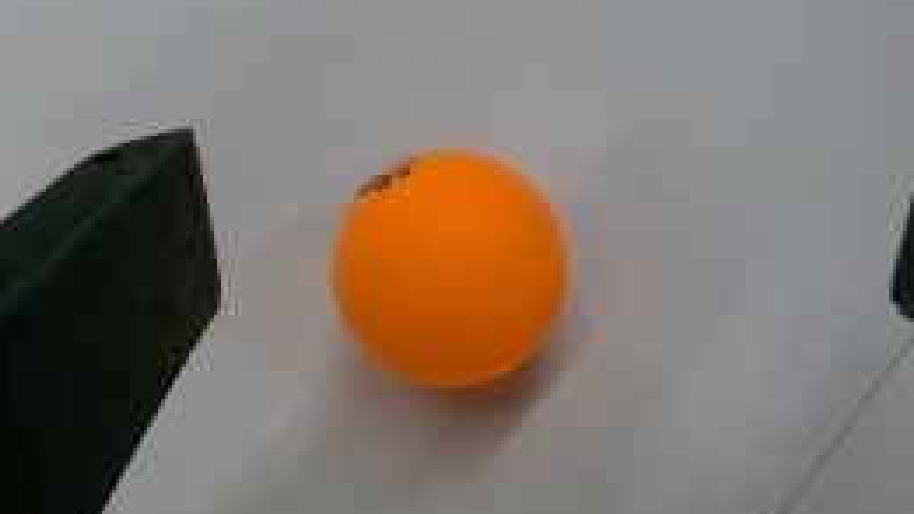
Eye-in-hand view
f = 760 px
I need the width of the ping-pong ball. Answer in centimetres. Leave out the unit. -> 3.7
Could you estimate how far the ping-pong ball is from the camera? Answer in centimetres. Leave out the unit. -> 11.4
